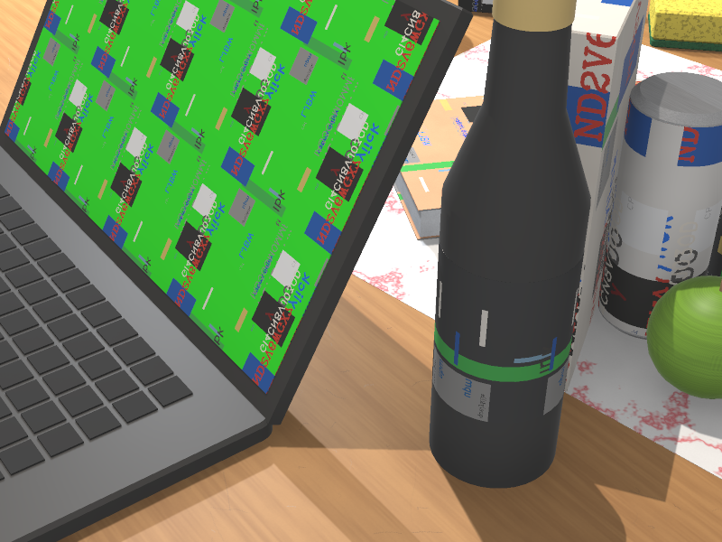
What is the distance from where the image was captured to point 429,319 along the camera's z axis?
613mm

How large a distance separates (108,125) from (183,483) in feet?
0.791

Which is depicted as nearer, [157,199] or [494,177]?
[494,177]

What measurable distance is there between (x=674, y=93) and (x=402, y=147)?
0.142 meters

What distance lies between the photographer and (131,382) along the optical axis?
550 millimetres

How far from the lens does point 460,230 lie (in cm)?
44.4

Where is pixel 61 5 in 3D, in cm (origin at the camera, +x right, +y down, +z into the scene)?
(-18.9, -16.8, 71.2)

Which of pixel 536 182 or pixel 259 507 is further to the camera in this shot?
pixel 259 507

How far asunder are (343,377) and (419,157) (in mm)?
195

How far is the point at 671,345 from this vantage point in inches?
21.14

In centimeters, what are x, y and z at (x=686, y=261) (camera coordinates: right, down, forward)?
(16.3, -0.5, 56.5)

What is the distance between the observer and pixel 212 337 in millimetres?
565

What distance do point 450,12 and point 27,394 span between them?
0.269 m

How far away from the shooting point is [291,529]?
490 mm

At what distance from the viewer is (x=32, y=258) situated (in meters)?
0.638

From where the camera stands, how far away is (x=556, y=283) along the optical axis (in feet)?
1.475

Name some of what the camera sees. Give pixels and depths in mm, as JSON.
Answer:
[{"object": "bottle", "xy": [510, 258], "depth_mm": 438}]

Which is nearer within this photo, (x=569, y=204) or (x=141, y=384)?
(x=569, y=204)
